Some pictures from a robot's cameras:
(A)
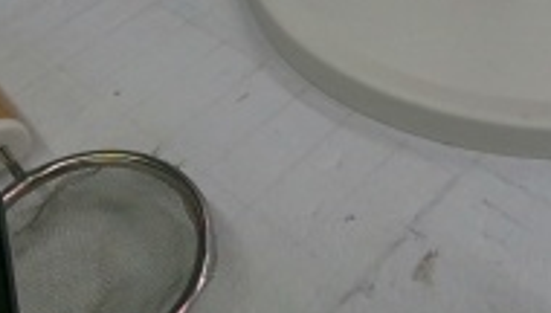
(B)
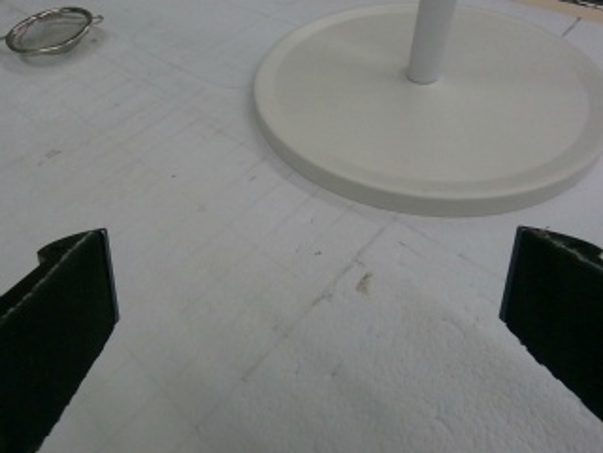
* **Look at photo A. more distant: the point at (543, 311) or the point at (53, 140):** The point at (53, 140)
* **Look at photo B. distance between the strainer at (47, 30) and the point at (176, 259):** 30 centimetres
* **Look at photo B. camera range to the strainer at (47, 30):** 34 centimetres
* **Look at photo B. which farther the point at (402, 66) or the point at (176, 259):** The point at (402, 66)
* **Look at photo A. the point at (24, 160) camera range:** 20 centimetres
